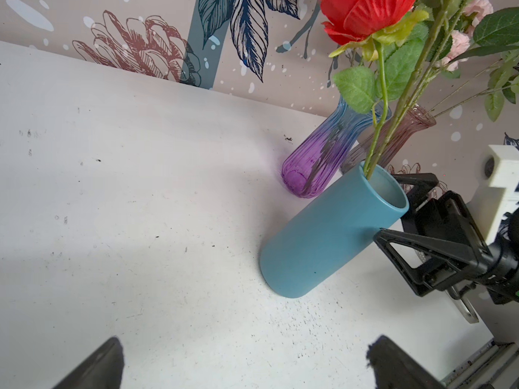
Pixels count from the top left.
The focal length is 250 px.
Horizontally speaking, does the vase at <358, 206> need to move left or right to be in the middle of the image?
left
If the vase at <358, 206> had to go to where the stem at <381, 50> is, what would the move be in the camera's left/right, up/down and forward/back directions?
0.2 cm to the right / 13.4 cm up / 4.2 cm back
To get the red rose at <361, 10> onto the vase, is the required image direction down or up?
down
